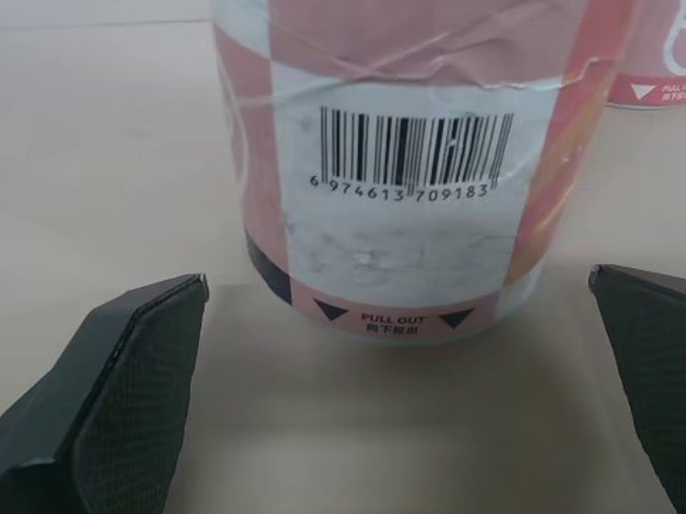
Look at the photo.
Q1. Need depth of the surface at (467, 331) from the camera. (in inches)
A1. Roughly 4 in

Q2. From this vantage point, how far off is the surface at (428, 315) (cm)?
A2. Roughly 9 cm

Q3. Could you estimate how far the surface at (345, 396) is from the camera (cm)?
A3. Roughly 10 cm

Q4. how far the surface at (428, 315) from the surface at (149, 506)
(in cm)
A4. Roughly 5 cm

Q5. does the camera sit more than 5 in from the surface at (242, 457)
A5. Nope

